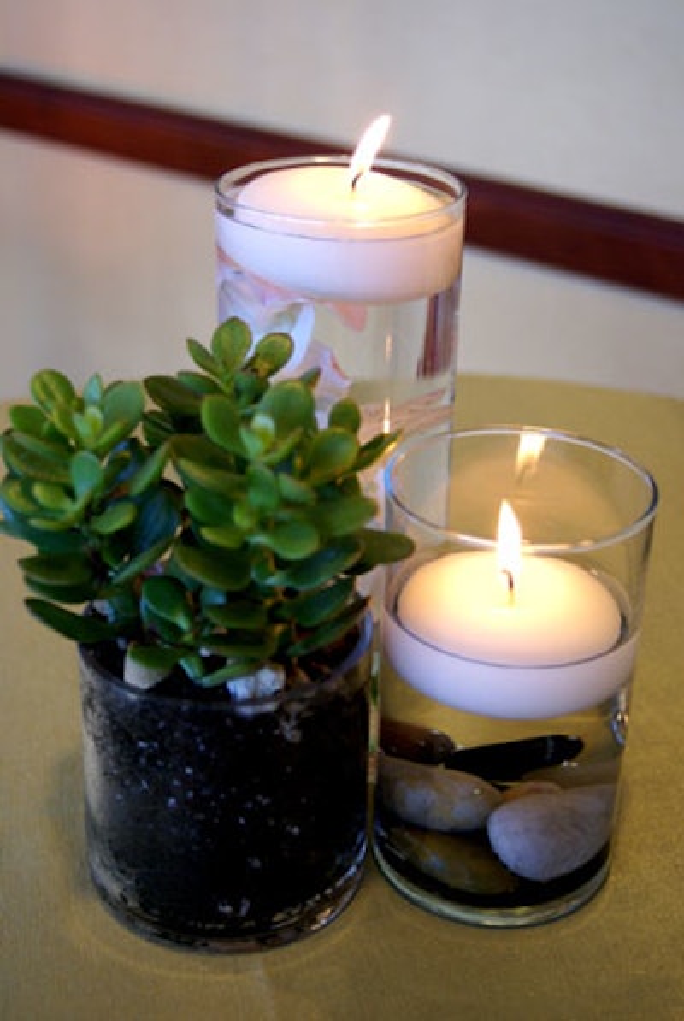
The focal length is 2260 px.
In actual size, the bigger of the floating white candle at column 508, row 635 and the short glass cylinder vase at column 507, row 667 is the short glass cylinder vase.
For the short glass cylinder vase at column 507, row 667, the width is 8cm.
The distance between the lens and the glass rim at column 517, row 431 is 76cm.
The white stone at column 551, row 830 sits 70cm from the camera.
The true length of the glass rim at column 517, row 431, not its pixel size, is 9cm.
